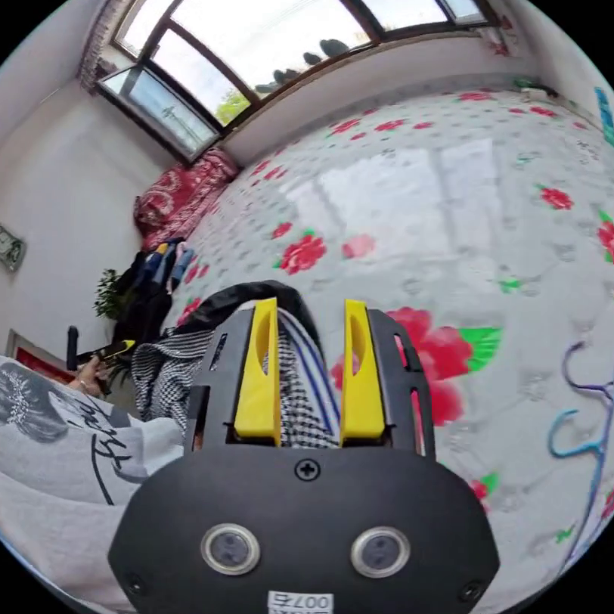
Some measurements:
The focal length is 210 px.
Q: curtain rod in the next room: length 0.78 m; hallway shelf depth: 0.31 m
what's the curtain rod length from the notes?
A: 0.78 m
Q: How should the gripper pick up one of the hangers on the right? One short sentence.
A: Pinch it gently on its thin frame and lift it slowly so the hook doesn't snag on anything.
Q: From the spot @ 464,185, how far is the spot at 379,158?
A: 12.5 inches
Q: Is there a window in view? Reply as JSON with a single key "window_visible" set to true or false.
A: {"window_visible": true}
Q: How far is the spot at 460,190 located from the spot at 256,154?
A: 72.5 inches
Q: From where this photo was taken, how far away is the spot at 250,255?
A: 25.9 inches
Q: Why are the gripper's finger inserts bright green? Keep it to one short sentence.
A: They aren't green, the finger inserts are yellow.
